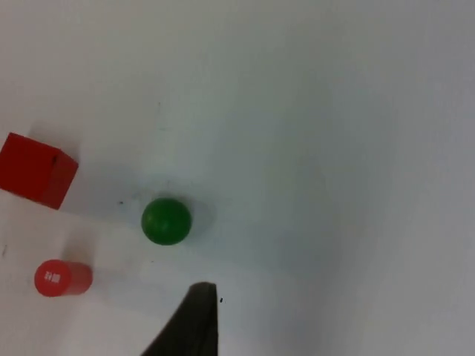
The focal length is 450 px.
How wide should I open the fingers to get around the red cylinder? Roughly 2.6 cm
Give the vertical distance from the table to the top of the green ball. Roughly 4.0 cm
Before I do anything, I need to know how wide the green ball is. Roughly 4.3 cm
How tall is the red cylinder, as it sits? Roughly 5.9 cm
